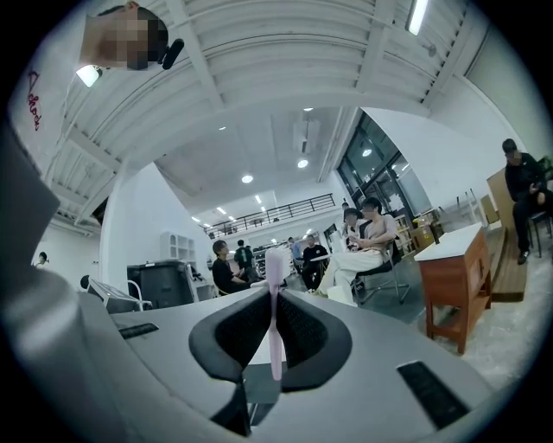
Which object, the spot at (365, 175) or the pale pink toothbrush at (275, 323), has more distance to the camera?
The spot at (365, 175) is farther.
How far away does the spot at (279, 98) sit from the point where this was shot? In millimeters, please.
1102 millimeters.
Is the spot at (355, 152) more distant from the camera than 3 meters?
yes
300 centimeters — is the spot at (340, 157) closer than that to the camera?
no
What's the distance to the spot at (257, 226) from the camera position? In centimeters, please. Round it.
I'd say 653 centimeters.
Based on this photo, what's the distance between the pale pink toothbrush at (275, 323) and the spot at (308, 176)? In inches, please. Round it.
Somewhere around 301 inches.
